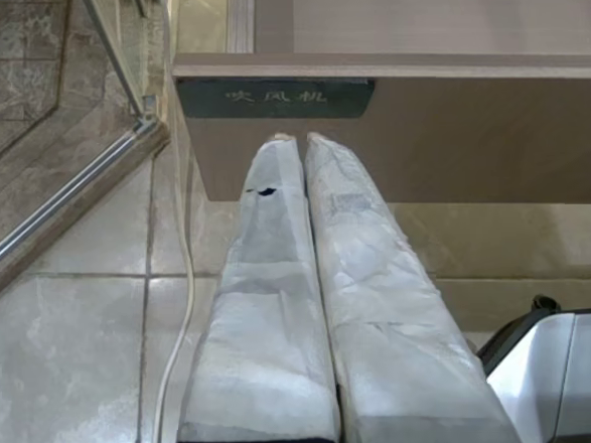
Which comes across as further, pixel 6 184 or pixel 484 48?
pixel 6 184

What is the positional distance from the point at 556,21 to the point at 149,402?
20.01 inches

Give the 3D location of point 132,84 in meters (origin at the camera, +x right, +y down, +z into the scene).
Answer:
(-0.173, -0.146, 0.669)

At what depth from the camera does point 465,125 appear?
1.167ft

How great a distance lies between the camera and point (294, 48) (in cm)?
50.0

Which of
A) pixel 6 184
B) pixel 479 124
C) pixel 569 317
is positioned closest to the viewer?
pixel 479 124

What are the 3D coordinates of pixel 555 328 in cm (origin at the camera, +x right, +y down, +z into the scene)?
(18.1, 7.4, 48.1)

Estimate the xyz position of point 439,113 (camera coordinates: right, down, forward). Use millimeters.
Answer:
(72, -56, 339)

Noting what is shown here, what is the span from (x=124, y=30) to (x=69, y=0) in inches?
3.39

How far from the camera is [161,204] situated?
2.321 feet

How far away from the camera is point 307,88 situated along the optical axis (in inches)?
11.83

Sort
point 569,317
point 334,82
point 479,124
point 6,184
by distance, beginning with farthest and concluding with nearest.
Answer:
point 6,184 → point 569,317 → point 479,124 → point 334,82

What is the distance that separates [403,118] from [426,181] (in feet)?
0.358

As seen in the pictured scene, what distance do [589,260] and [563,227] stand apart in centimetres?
4.5

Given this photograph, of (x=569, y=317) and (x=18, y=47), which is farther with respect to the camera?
(x=18, y=47)

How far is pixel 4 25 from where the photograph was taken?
2.367 ft

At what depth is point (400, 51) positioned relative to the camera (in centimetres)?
50.7

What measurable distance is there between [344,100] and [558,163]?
0.184 m

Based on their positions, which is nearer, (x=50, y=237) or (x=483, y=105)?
(x=483, y=105)

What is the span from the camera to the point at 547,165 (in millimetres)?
428

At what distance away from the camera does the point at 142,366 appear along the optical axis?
66.7 centimetres

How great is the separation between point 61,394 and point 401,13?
485 millimetres

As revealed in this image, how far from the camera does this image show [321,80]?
0.295 metres
